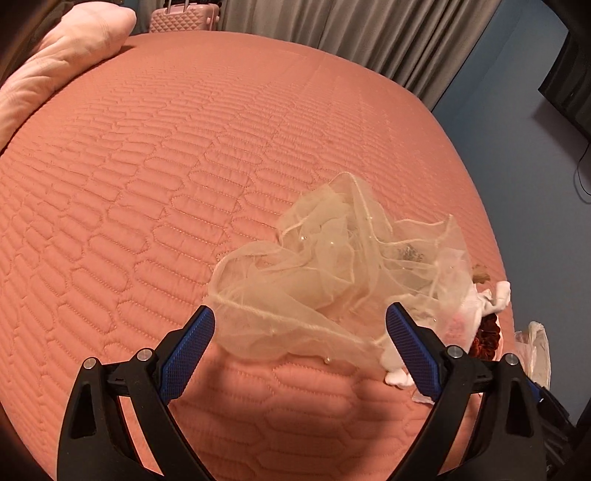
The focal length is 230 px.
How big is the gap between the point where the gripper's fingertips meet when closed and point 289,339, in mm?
26

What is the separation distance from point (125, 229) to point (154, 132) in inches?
5.68

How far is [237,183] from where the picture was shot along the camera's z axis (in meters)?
0.205

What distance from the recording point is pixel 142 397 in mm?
42

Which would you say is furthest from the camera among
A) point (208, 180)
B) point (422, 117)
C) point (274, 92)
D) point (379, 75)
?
point (379, 75)

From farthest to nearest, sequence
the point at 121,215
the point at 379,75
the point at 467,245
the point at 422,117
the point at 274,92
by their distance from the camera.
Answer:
the point at 379,75, the point at 422,117, the point at 274,92, the point at 467,245, the point at 121,215

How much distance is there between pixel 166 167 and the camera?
19.1 cm

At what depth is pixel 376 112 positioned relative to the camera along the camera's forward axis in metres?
0.426

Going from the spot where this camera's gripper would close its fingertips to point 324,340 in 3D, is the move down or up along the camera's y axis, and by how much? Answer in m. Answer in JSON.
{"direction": "down", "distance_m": 0.027}

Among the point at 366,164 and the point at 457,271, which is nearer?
the point at 457,271

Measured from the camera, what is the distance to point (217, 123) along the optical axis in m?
0.249

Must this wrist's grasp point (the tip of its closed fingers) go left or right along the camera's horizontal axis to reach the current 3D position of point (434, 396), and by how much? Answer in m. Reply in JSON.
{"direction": "right", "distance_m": 0.046}

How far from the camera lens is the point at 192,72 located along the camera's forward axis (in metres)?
0.334

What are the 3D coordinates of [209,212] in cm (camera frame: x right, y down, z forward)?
(-7.5, -2.4, 17.9)

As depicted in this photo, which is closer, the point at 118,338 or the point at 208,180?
the point at 118,338

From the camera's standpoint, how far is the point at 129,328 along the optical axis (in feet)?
0.370

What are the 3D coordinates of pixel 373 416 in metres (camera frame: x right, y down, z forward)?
(0.058, 0.136, 0.131)

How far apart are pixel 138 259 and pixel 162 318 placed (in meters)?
0.050

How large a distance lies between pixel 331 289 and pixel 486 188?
1.212 metres

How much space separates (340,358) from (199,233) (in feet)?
0.463

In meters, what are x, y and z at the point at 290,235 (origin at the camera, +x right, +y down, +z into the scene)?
(-0.007, -0.005, 0.179)

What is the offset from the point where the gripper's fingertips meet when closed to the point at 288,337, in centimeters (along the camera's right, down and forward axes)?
(-0.7, 2.4, 0.1)

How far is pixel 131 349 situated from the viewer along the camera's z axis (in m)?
0.106

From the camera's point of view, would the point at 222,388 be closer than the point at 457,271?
Yes

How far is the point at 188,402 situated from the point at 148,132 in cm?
28.2

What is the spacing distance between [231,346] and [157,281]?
0.070 m

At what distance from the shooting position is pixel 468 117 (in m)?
0.991
